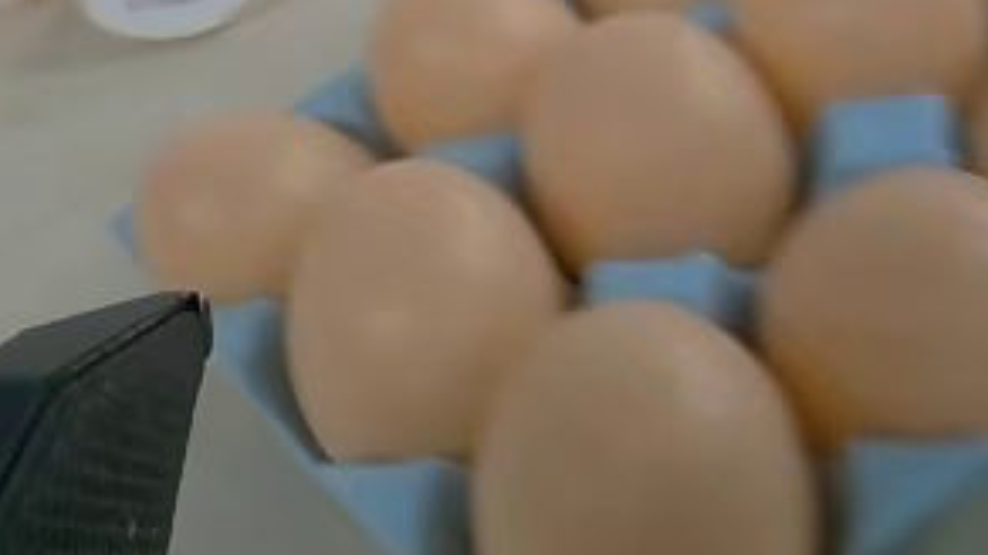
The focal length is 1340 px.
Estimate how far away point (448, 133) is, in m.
0.221
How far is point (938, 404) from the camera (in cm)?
15.7
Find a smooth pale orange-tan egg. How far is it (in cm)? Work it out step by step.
Position in the image: (644, 478)
Edge pixels: (472, 497), (813, 497)
Apparent size = 813 - 472 = 341 px
Real size ~ 3.9 cm
Depth = focal length * real size / apparent size = 1340 * 3.9 / 341 = 15.3 cm
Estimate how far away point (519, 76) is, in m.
0.217
